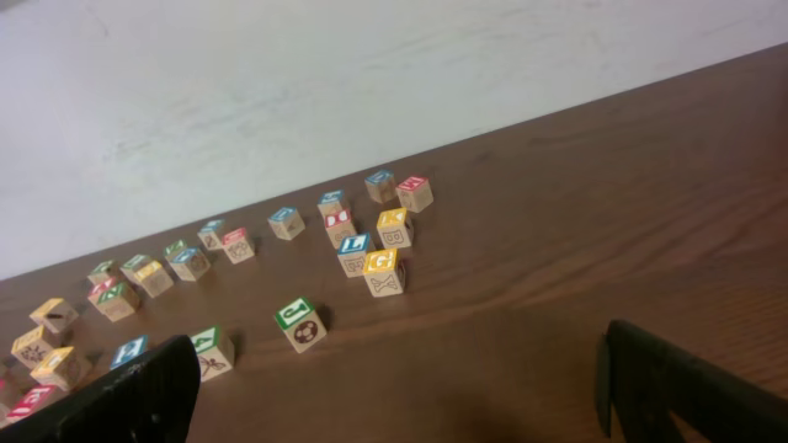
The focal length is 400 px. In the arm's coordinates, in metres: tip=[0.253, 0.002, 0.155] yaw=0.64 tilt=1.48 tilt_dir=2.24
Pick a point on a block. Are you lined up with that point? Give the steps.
Block: at (299, 321)
Spot straight below the gripper: below the image
Gap right in the image ≈ -0.120 m
Gap up in the image ≈ 0.178 m
Image right, in the arm's axes = (cos(yaw), sin(yaw)) = (cos(0.64), sin(0.64)) = (0.802, 0.597)
Image up, in the arm's axes = (-sin(yaw), cos(yaw)) = (-0.597, 0.802)
Move = gap right * image right + gap up * image up = -0.120 * (0.802, 0.597) + 0.178 * (-0.597, 0.802) = (-0.203, 0.071) m
Goal = tip + move = (0.253, 0.002) + (-0.203, 0.071) = (0.050, 0.073) m
Length of the move = sqrt((-0.203)^2 + 0.071^2) = 0.215 m
Lined up (within 0.02 m)? 0.215 >= 0.02, so no
